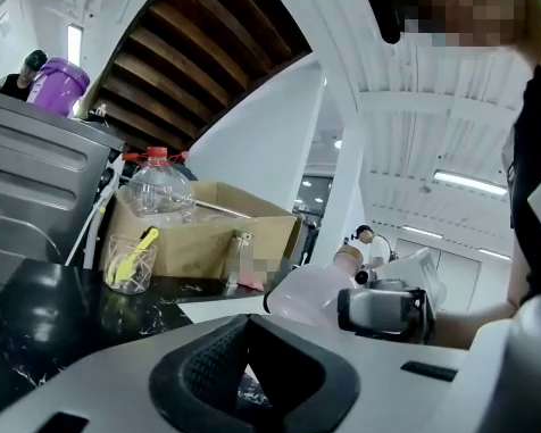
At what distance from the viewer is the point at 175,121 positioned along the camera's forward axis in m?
1.760

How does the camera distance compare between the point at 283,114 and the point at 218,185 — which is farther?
the point at 283,114

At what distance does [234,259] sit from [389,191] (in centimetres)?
447.4

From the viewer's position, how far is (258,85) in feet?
5.175

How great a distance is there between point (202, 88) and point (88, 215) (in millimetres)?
1810

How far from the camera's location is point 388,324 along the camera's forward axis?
0.296 feet

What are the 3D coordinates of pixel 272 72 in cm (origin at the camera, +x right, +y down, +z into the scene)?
(6.2, -149.8, 151.1)

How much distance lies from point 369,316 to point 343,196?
78.42 inches

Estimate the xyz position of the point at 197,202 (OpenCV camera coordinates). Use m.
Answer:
(-0.329, -0.065, 0.727)

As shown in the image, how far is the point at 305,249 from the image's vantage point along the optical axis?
6.160 feet

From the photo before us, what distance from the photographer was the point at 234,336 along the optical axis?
0.080m

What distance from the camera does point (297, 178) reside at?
126.3 centimetres

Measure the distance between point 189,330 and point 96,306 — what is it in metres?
0.227

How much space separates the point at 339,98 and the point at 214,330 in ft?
7.527

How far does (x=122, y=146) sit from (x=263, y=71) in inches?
70.76

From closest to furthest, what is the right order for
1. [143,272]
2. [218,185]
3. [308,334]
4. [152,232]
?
1. [308,334]
2. [143,272]
3. [152,232]
4. [218,185]

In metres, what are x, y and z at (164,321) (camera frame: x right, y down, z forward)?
(-0.159, 0.161, 0.203)

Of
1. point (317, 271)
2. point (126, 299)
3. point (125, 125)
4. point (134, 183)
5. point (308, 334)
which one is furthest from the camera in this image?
point (125, 125)

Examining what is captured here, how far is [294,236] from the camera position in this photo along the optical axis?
0.798 m

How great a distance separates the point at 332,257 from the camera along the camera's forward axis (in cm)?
177.2

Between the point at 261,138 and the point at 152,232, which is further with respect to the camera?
the point at 261,138

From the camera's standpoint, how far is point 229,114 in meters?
1.802
